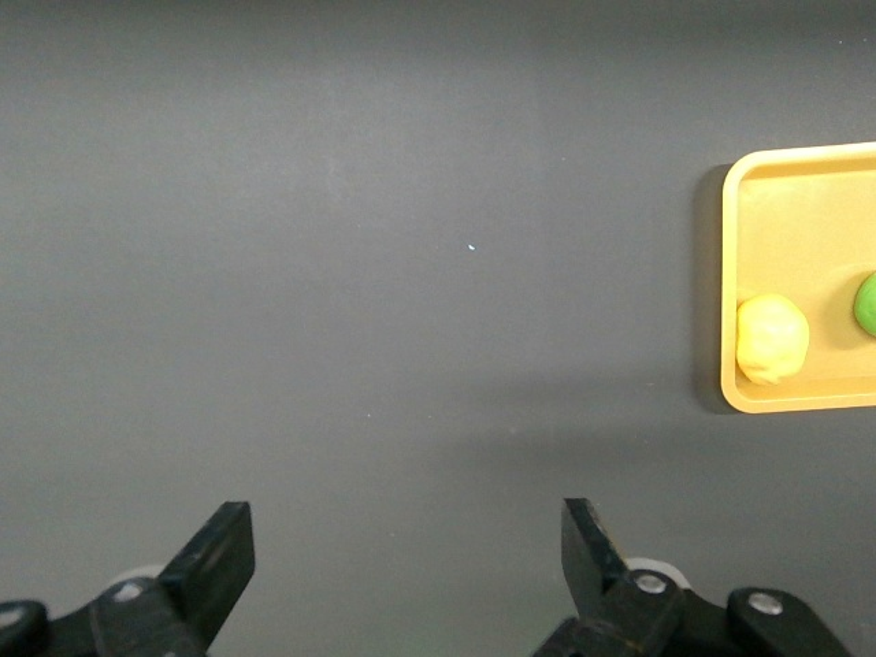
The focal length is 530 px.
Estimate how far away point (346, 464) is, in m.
0.601
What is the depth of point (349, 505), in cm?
60.9
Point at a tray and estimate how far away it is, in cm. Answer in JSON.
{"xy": [798, 204], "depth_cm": 54.1}
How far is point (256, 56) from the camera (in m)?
0.533
